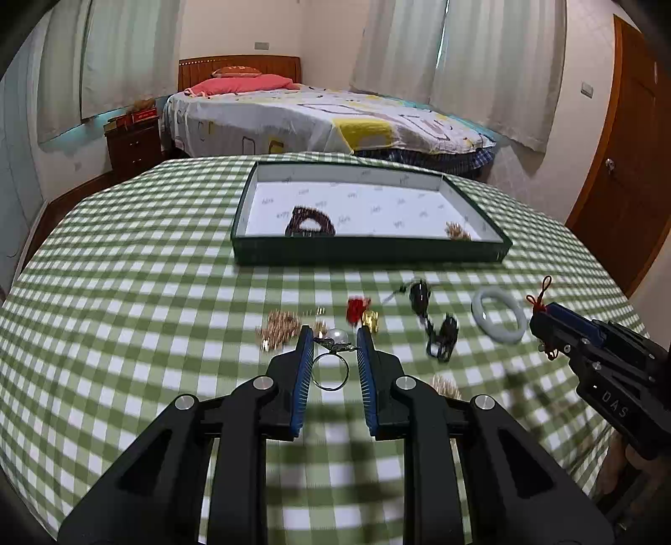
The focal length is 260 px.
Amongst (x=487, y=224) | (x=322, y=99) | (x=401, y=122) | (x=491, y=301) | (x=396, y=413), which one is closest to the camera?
(x=396, y=413)

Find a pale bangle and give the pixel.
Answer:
[499,315]

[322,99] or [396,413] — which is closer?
[396,413]

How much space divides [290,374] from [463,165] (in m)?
1.473

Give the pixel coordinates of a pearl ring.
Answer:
(332,361)

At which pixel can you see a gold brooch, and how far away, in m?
[457,230], 0.321 m

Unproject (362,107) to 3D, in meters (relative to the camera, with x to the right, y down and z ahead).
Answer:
(0.117, -0.713, 0.963)

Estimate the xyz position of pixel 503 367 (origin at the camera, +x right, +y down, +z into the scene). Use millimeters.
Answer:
(148, 86, 181)

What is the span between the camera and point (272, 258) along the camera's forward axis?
23.8 cm

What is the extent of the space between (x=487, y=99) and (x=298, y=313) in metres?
1.800

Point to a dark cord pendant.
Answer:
(435, 331)

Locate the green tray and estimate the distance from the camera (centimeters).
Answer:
(368, 250), 24.9 centimeters

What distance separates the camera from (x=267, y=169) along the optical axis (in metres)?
0.375

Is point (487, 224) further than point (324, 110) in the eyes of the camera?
No

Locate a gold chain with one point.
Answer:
(279, 329)

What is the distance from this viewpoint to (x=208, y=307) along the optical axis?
0.198m

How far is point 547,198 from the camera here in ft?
4.056

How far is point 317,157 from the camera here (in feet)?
1.706

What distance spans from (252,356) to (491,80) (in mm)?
1887

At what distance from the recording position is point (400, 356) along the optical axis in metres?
0.186

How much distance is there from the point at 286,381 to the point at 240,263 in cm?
18.2

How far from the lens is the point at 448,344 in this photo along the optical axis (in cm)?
19.0

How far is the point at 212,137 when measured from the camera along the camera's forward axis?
101.1 cm
